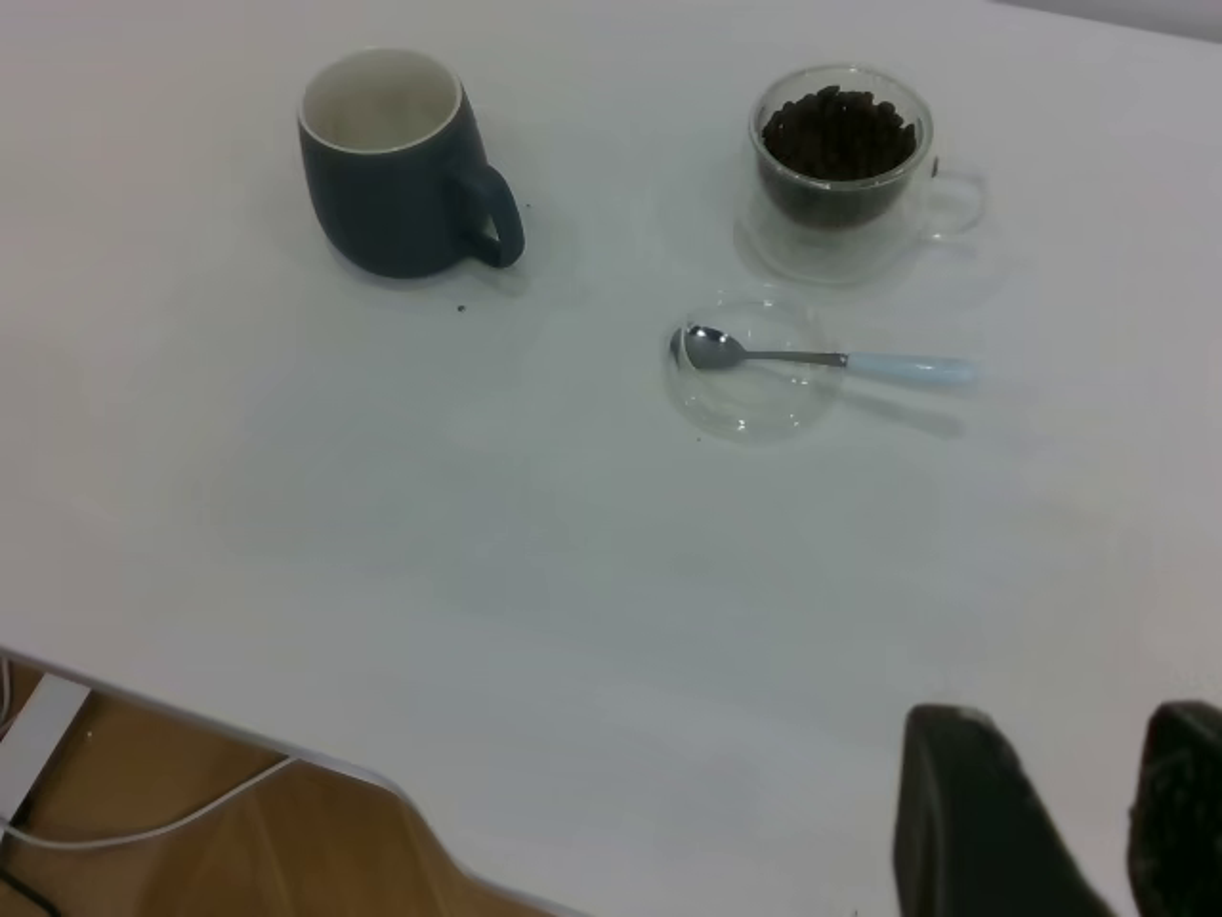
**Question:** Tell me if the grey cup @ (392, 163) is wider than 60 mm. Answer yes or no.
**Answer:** yes

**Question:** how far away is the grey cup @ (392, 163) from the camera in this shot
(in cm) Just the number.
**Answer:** 54.3

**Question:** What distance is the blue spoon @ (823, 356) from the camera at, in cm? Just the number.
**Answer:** 57.5

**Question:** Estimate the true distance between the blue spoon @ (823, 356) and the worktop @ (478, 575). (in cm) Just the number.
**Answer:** 20.3

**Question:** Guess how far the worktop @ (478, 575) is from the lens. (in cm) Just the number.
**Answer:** 52.0

